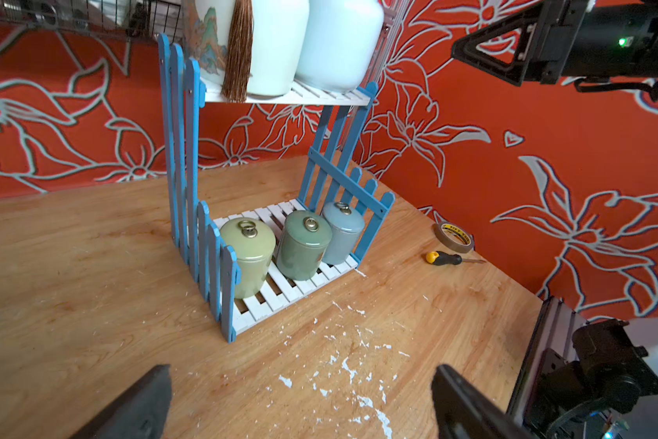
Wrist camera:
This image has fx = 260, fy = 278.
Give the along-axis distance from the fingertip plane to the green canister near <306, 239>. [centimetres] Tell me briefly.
29.0 cm ahead.
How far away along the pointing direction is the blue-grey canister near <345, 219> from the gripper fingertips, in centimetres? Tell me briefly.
The blue-grey canister near <345, 219>: 35.1 cm.
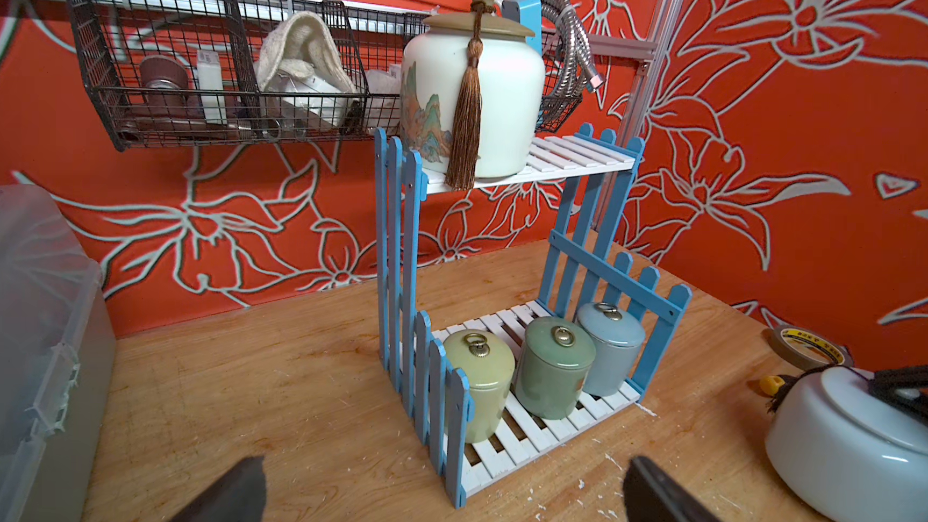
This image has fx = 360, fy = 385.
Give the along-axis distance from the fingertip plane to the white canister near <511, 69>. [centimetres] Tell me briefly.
24.9 cm ahead.
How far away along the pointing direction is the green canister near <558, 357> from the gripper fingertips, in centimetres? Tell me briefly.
The green canister near <558, 357>: 24.5 cm.
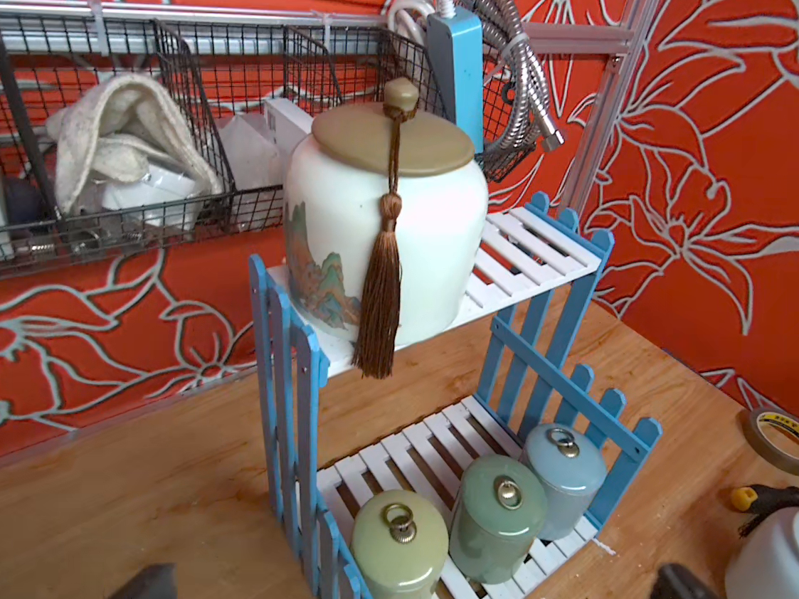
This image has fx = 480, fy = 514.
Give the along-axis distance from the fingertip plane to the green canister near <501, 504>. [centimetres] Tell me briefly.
23.9 cm ahead.
